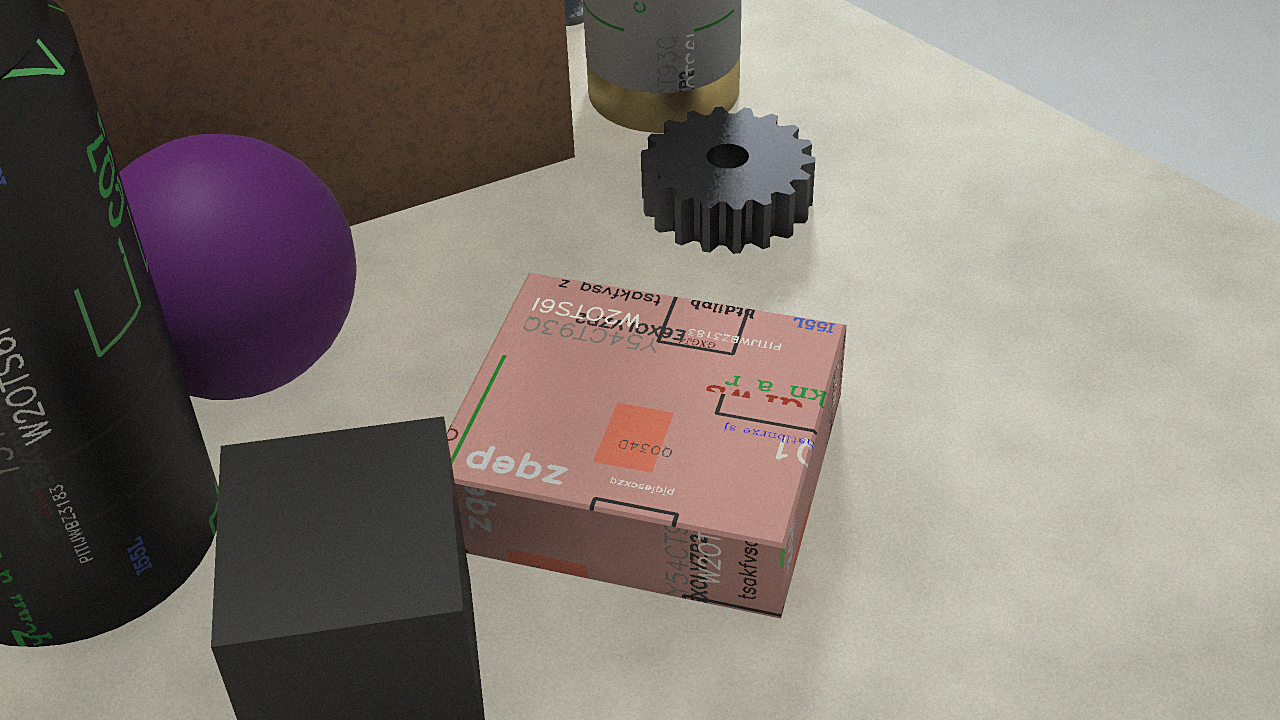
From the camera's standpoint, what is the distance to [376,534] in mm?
304

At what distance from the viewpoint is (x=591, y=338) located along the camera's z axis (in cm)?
38.5

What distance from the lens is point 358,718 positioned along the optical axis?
0.307 meters

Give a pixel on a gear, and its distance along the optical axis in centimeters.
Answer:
(727, 179), 44.8 centimeters

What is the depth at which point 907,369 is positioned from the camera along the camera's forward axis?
412 mm

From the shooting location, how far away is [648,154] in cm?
45.8

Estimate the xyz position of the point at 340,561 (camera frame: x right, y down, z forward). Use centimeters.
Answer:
(-5.8, 3.9, 29.9)

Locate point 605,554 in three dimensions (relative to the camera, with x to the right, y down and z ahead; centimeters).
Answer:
(-0.8, 4.4, 35.5)

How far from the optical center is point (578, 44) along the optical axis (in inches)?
20.97

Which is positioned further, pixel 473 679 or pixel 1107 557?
pixel 1107 557

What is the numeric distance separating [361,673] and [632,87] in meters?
0.241

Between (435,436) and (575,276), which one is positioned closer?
(435,436)

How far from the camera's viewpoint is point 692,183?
1.467 feet

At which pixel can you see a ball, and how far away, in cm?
(241,260), 36.6 cm

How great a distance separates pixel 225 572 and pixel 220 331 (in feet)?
0.288

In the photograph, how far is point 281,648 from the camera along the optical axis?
289 millimetres

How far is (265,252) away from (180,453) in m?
0.054

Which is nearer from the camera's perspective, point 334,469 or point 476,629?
point 334,469

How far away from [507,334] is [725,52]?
144 millimetres
